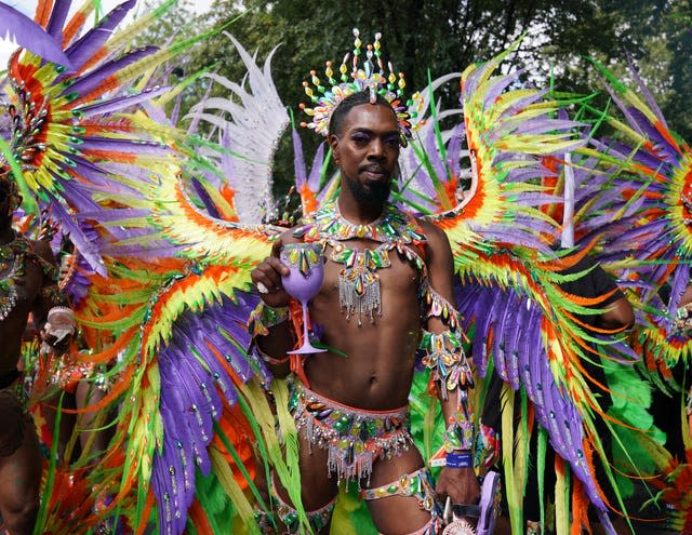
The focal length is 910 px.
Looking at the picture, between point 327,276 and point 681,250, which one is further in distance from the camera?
point 681,250

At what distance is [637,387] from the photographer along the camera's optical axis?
17.8 feet

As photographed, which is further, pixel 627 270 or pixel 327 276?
pixel 627 270

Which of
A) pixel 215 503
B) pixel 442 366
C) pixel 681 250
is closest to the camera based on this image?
pixel 442 366

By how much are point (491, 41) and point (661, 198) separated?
9.84 m

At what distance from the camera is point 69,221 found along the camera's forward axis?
3.15 metres

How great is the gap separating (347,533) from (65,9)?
244 cm

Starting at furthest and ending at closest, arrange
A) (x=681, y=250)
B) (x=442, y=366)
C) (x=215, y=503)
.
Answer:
(x=681, y=250) > (x=215, y=503) > (x=442, y=366)

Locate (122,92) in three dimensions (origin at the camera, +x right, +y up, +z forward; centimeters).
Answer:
(-88, 69, 355)

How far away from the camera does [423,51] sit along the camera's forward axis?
13578 millimetres

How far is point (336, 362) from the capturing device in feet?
10.4

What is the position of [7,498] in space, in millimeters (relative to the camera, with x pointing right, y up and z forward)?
(-1377, -940, 3682)

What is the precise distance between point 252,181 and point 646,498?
400cm

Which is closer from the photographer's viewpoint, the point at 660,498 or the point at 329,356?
the point at 329,356

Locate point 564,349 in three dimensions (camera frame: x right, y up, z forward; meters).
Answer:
(0.92, -0.34, 3.80)

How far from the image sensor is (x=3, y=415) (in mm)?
3668

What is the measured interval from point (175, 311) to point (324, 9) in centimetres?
1145

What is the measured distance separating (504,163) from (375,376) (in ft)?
4.23

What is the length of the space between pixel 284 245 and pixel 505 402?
145cm

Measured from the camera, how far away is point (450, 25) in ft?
45.7

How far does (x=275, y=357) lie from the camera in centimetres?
325

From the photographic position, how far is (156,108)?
3988 mm

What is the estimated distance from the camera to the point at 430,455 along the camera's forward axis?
3965 mm
